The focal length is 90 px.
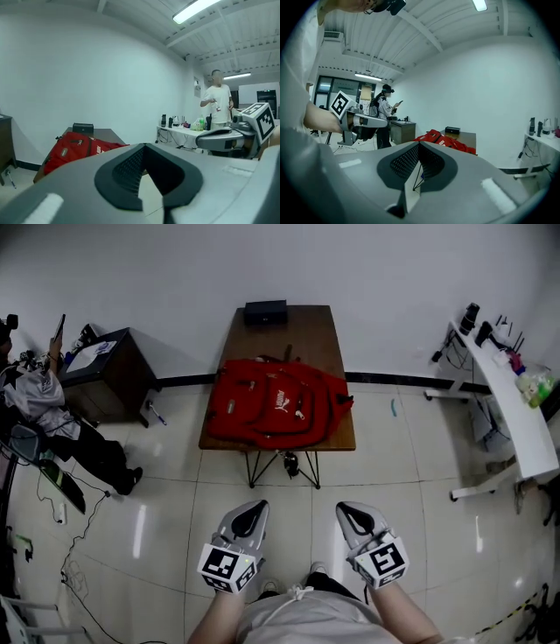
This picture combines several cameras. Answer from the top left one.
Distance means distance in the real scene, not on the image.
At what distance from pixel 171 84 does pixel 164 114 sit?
0.743m

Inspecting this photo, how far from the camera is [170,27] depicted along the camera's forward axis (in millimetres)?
1392

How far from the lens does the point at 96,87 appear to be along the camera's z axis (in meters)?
1.148

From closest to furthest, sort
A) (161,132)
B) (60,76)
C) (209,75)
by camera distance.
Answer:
(60,76), (161,132), (209,75)

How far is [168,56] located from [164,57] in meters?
0.192

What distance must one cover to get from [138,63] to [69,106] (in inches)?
51.66

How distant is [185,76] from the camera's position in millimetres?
2347

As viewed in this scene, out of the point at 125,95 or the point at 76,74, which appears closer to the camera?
the point at 76,74

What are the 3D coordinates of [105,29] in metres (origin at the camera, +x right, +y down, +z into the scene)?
(-0.596, -1.393, 1.079)

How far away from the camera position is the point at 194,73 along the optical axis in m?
2.266

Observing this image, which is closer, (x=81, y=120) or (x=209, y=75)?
(x=81, y=120)

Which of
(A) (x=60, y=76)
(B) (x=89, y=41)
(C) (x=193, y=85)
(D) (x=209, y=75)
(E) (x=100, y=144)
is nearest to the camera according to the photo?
(E) (x=100, y=144)

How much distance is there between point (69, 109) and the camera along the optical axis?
983 millimetres

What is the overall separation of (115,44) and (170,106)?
5.596 feet

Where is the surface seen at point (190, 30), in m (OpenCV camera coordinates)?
(1.050, -1.658, 1.235)

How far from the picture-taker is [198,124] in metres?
1.426

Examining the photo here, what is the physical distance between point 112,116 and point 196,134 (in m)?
1.278

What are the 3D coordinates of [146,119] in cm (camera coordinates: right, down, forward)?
(11.4, 14.3, 164.8)

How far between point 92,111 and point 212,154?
128.2cm

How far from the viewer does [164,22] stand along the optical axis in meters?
1.254

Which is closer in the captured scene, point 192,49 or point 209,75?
point 192,49

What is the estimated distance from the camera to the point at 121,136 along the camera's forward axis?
1.405 meters

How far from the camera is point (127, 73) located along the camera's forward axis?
1378 millimetres
